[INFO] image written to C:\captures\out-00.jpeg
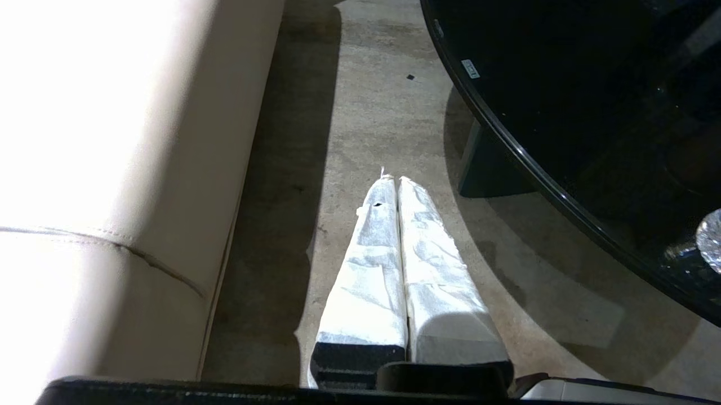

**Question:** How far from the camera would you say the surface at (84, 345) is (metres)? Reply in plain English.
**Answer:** Looks like 0.257 metres.

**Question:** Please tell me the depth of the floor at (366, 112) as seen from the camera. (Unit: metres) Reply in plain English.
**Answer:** The depth is 0.882 metres.

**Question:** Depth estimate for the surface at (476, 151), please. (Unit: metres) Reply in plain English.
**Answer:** Somewhere near 0.633 metres.

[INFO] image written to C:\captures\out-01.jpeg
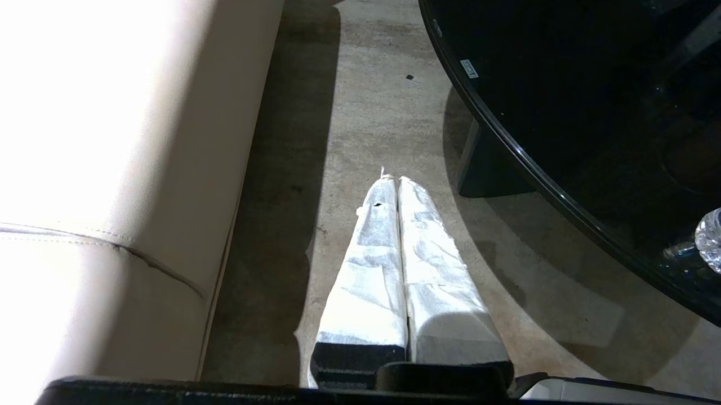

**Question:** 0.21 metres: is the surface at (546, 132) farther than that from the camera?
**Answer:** yep

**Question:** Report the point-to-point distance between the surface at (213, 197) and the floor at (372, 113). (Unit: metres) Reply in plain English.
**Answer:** That's roughly 0.514 metres.

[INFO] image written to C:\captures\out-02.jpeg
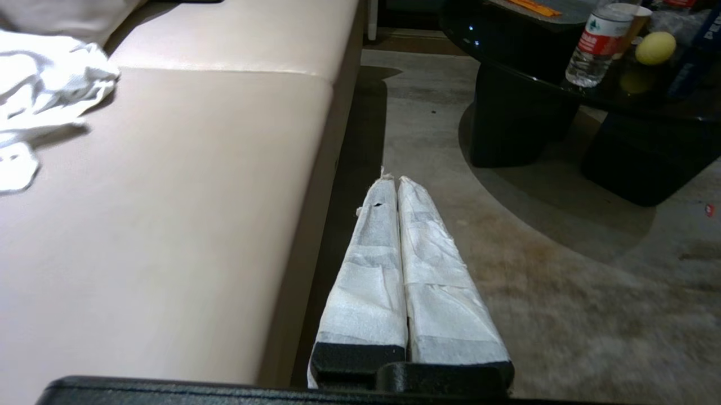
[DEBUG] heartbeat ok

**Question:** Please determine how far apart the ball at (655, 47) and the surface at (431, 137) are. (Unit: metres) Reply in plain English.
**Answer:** About 0.678 metres apart.

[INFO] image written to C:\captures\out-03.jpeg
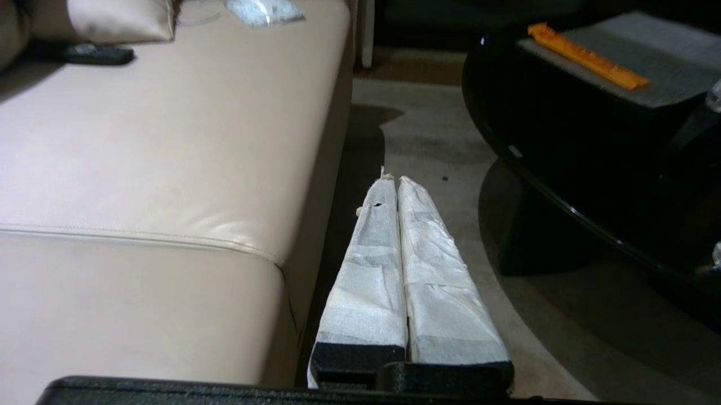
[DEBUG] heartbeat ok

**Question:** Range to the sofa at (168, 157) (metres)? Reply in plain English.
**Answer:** 0.493 metres or so.

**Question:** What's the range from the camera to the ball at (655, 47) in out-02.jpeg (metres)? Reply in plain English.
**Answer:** Looks like 0.752 metres.

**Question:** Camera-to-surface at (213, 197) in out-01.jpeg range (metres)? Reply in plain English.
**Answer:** Around 0.469 metres.

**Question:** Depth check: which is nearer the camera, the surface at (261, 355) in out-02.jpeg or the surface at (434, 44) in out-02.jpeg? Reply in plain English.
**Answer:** It's the surface at (261, 355) in out-02.jpeg.

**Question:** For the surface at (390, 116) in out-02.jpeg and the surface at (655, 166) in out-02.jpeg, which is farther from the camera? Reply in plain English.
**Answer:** It would be the surface at (390, 116) in out-02.jpeg.

